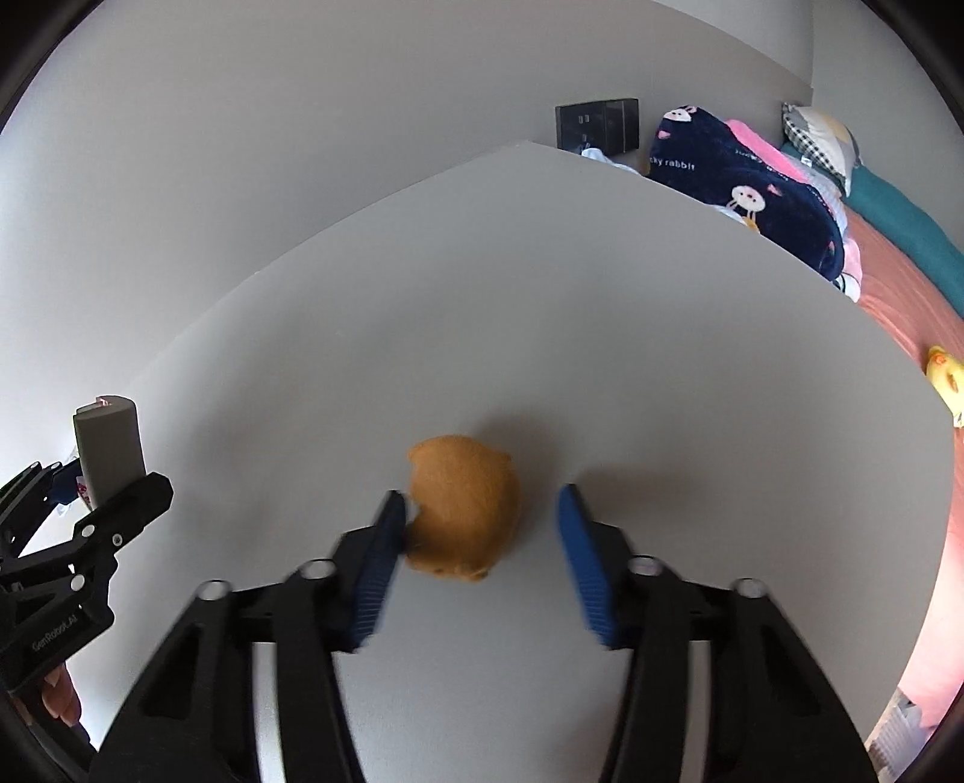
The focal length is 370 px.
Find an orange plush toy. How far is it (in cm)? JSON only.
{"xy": [467, 493], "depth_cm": 10.5}
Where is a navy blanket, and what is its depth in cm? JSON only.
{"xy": [697, 156], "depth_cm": 33.6}
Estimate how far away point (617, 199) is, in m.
0.240
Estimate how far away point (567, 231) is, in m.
0.218
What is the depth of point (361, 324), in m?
0.193
